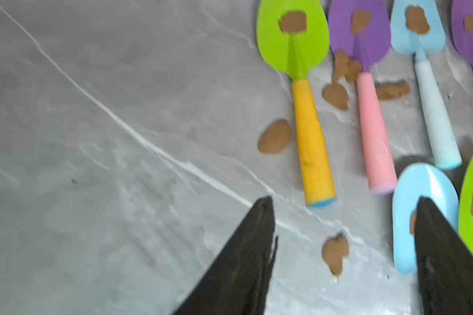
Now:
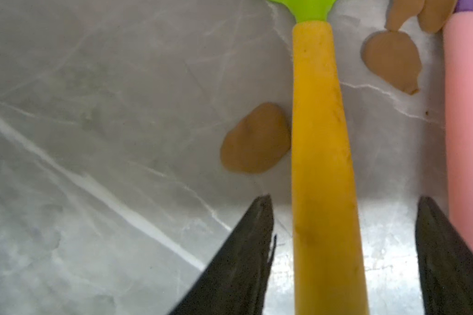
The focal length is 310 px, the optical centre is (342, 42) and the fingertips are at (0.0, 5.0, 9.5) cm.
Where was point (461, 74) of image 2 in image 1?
[365, 99]
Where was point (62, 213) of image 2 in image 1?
[175, 184]
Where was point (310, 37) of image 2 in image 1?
[300, 87]
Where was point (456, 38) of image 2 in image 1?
[361, 84]
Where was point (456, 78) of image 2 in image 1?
[363, 101]
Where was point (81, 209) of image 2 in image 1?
[185, 180]
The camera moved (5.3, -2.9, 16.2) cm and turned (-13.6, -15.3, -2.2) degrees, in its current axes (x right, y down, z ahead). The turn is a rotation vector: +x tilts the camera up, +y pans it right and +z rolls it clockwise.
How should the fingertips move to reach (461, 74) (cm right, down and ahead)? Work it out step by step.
In image 1: (365, 99)
Lens distortion: small, but non-square pixels can throw off triangulation
Estimated depth ≈ 12.4 cm
Right of the camera = (x - centre x) · depth / focal length = (461 - 342) · 12.4 / 310 = 4.8 cm
Down from the camera = (y - centre y) · depth / focal length = (74 - 42) · 12.4 / 310 = 1.3 cm
From the fingertips = (right, down, depth) - fingertips = (4.8, 1.3, 12.4) - (0.0, 5.0, 9.5) = (4.8, -3.7, 2.9) cm
Between the fingers? no
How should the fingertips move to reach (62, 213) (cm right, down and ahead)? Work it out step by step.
In image 1: (175, 184)
Lens distortion: small
Corrected for the turn = (175, 184) rotated by (13.6, 15.3, 2.2) degrees = (275, 89)
Disparity in x = 275 - 62 = 213 px
Pixels from centre = 275 - 342 = -67 px
Depth = (focal length · move right - pixels from centre · move ahead) / disparity = (310 · 5.3 - (-67) · 16.2) / 213 = (1643 - (-1085.4)) / 213 = 2728.4 / 213 = 12.8 cm
Right of the camera ≈ -11.6 cm
Down from the camera ≈ 6.6 cm
From the fingertips = (right, down, depth) - fingertips = (-11.6, 6.6, 12.8) - (0.0, 5.0, 9.5) = (-11.6, 1.6, 3.3) cm
Between the fingers? no
